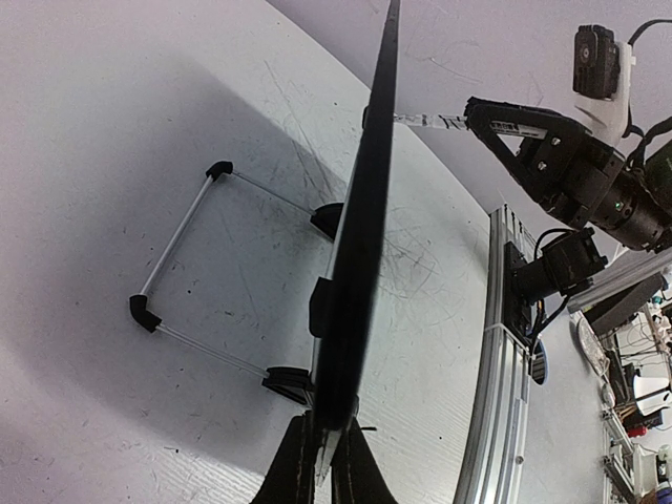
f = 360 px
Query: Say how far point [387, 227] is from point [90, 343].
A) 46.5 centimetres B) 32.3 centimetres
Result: B)
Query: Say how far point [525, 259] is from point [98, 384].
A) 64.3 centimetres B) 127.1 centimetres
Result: A)
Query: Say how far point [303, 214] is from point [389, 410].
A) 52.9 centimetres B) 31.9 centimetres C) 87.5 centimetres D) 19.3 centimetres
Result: D)
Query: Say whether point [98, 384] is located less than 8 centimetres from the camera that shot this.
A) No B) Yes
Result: A)
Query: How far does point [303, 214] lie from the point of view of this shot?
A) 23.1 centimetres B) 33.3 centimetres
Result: B)
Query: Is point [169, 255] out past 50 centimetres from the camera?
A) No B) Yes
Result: A)
